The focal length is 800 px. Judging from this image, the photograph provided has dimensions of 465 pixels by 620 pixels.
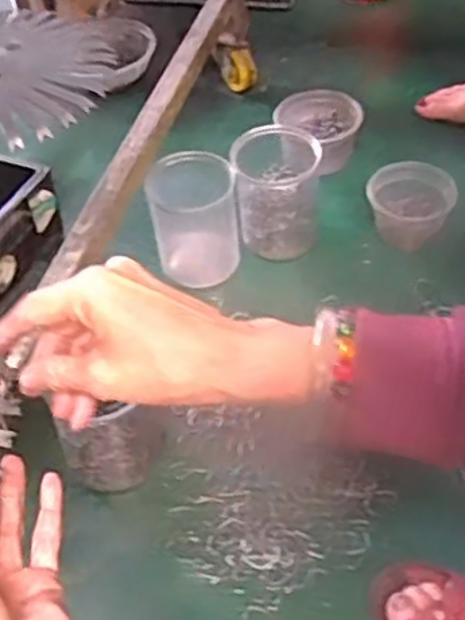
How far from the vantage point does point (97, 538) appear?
778mm

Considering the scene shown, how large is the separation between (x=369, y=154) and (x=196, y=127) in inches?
10.78

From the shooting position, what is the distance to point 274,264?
0.988 meters

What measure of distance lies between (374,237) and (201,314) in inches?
26.40

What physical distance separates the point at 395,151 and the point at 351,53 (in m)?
0.237

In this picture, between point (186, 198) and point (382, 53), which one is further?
point (382, 53)

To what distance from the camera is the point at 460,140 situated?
1111mm

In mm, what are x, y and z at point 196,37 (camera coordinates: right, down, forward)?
(-50, -373, 1056)

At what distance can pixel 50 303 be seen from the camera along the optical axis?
39.5cm

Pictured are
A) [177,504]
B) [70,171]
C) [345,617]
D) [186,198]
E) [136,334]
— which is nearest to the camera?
[136,334]

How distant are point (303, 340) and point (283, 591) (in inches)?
16.51

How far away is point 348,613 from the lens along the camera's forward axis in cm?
72.1

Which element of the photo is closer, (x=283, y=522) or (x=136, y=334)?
(x=136, y=334)

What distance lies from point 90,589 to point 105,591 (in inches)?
0.51

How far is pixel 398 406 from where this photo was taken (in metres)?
0.359

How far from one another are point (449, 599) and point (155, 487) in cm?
28.5

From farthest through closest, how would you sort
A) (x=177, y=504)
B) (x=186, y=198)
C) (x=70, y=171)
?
(x=70, y=171), (x=186, y=198), (x=177, y=504)

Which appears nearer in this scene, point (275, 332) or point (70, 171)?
point (275, 332)

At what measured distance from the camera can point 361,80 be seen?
1.190 m

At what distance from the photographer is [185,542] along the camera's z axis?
768 millimetres

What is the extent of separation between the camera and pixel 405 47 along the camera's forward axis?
121.6 centimetres

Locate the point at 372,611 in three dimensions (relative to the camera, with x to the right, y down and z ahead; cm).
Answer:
(11.5, 24.7, 70.7)

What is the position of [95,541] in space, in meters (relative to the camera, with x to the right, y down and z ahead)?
(-0.130, 0.213, 0.776)
